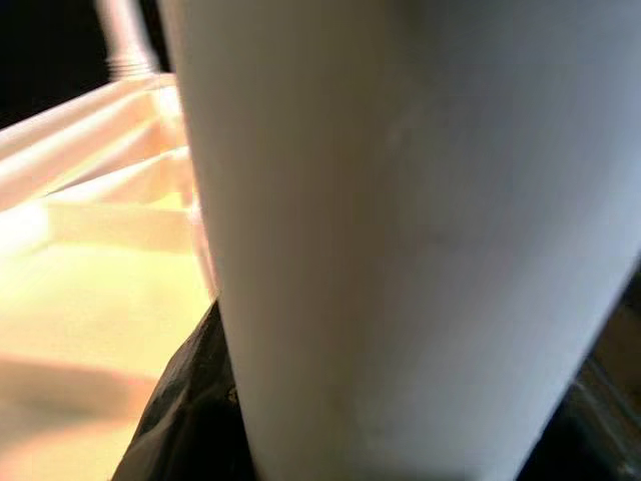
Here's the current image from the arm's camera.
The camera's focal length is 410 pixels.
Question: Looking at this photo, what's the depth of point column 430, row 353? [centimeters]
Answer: 5.3

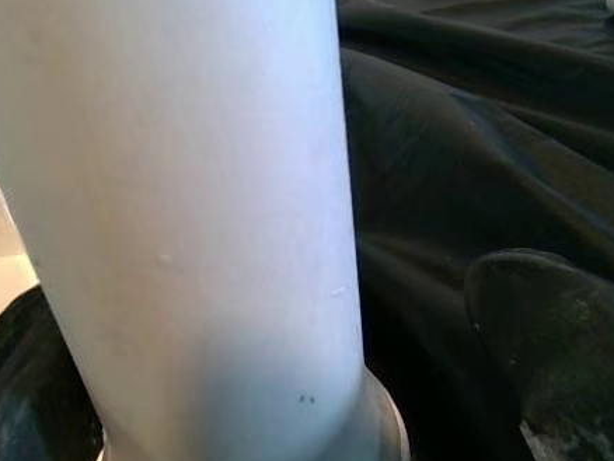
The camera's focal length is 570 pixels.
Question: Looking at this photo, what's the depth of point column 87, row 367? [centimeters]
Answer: 6.6

